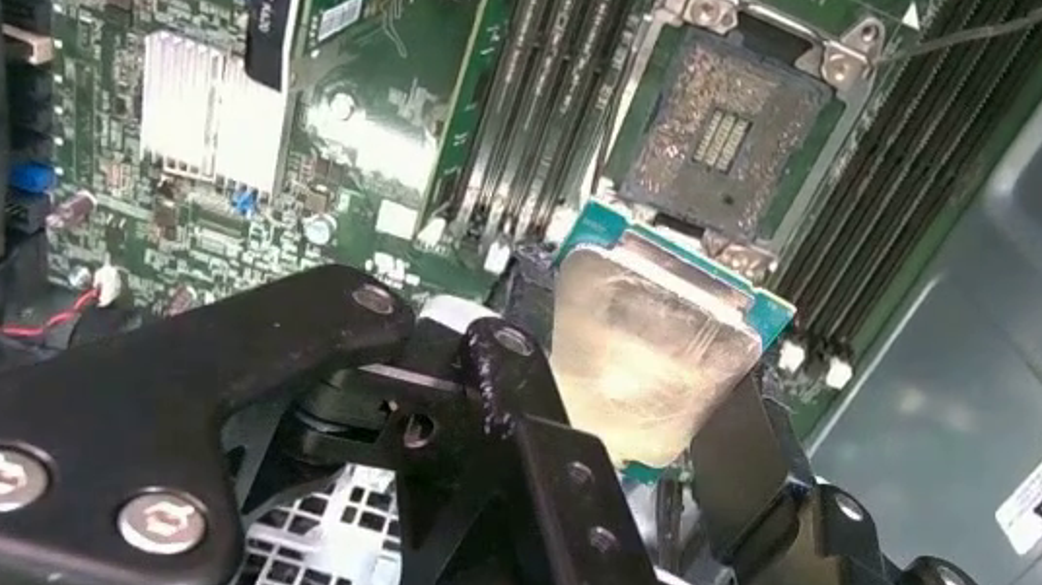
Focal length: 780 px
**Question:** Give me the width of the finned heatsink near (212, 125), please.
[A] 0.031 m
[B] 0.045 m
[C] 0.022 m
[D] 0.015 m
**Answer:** [B] 0.045 m

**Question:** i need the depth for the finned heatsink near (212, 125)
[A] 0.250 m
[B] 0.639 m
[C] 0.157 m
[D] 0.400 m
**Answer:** [A] 0.250 m

